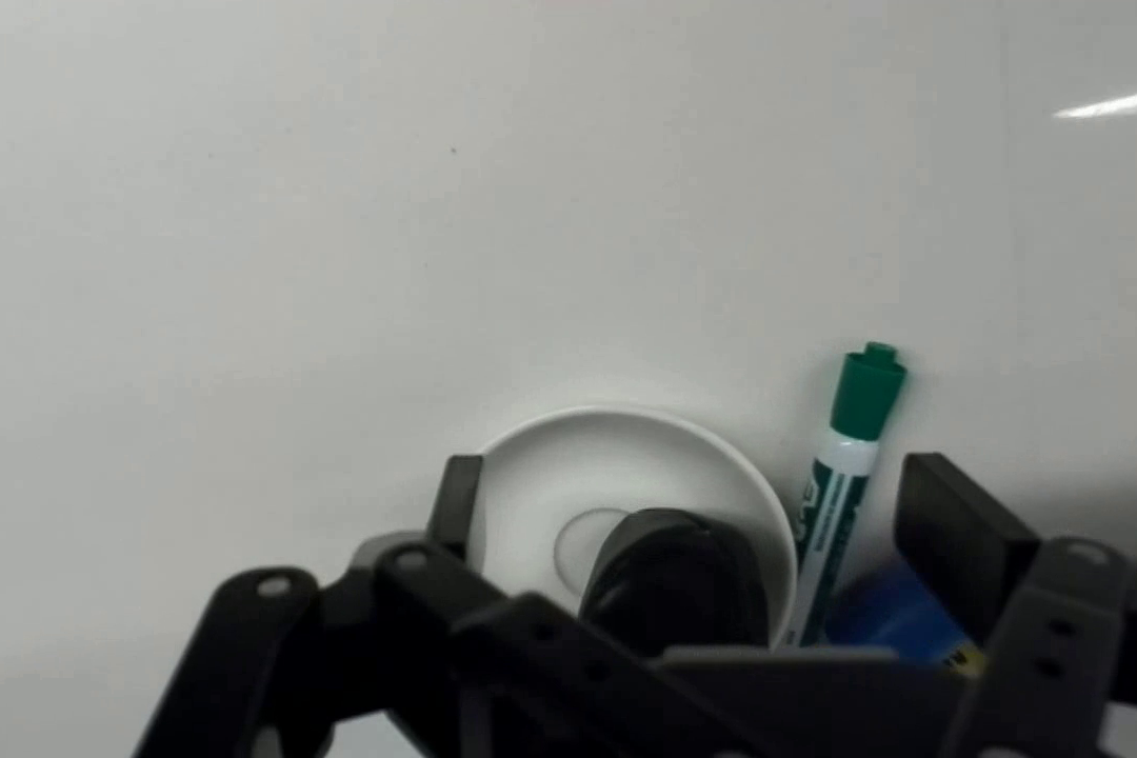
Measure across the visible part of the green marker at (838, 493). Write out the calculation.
Physical size ≈ 1.7 cm
Endpoints: (807, 483), (861, 501)
Apparent size = √((861 - 807)² + (501 - 483)²) = 57 px
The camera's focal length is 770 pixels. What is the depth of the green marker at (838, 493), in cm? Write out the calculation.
Depth = focal length · physical size / apparent size = 770 · 1.7 / 57 = 23.0 cm
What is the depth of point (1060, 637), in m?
0.090
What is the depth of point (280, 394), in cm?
26.4
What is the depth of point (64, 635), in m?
0.312
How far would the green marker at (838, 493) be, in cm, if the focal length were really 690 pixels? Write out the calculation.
Depth = focal length · physical size / apparent size = 690 · 1.7 / 57 = 20.6 cm
